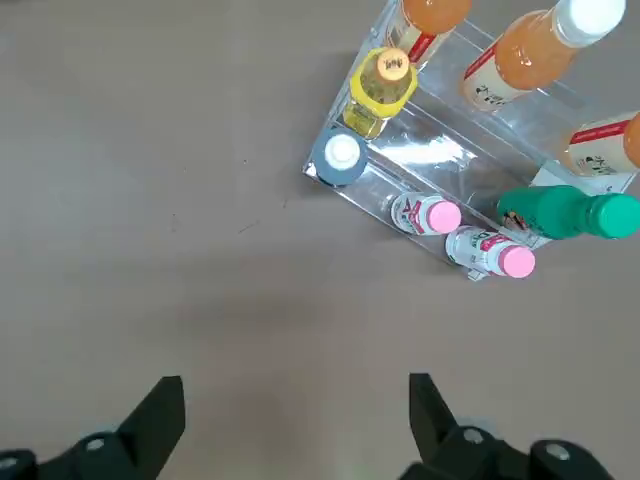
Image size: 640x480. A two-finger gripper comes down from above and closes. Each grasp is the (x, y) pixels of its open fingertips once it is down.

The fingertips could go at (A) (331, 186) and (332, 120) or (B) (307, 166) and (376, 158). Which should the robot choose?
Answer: B

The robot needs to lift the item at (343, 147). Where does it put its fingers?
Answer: [[310, 142], [370, 170]]

